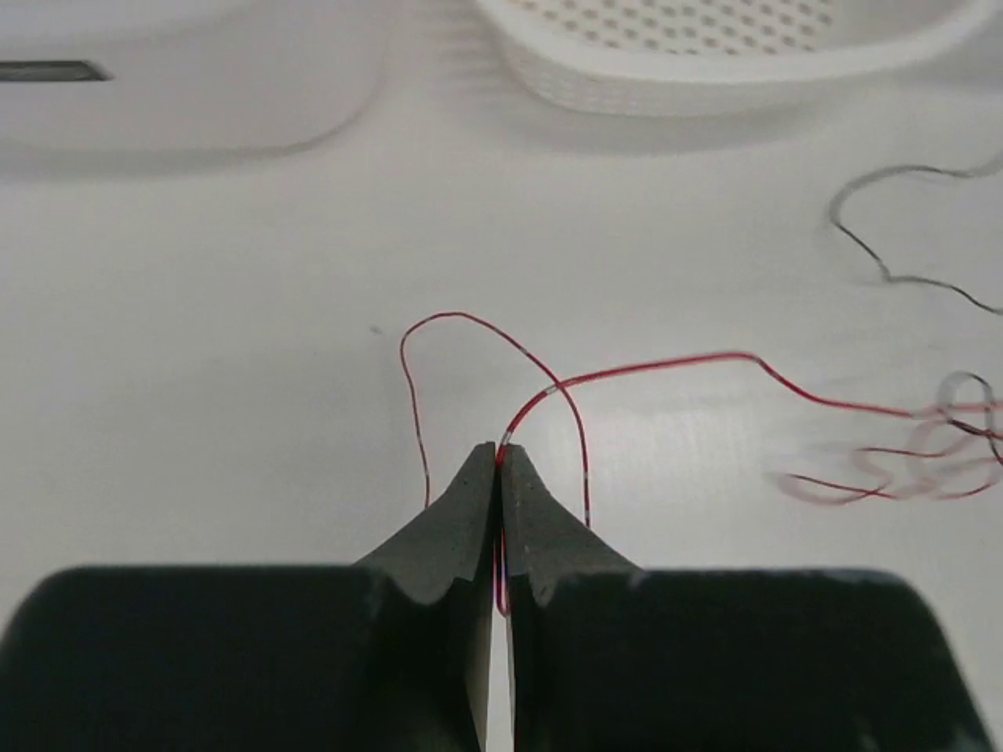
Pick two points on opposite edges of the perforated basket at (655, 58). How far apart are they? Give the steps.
Real size ≈ 19.5 cm
Edge pixels: (505, 57), (934, 57)
Size in the image = 934 − 505 = 429 px
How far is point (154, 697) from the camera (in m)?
0.029
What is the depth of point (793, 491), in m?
0.315
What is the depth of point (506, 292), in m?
0.324
